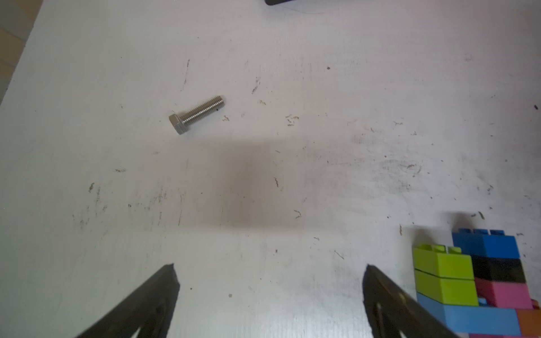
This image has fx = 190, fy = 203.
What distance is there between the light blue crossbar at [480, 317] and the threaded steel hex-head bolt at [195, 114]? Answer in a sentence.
The distance of the light blue crossbar at [480, 317] from the threaded steel hex-head bolt at [195, 114] is about 33.4 centimetres.

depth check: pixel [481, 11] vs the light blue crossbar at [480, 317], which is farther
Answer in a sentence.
Depth comparison of pixel [481, 11] and the light blue crossbar at [480, 317]: the farther is pixel [481, 11].

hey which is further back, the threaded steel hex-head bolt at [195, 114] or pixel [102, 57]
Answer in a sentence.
Of the two, the threaded steel hex-head bolt at [195, 114] and pixel [102, 57], the farther is pixel [102, 57].

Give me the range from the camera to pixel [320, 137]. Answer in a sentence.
From where the picture was taken, pixel [320, 137] is about 23.5 centimetres away.

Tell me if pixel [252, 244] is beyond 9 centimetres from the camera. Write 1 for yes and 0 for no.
1

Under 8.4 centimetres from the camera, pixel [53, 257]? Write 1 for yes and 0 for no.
0

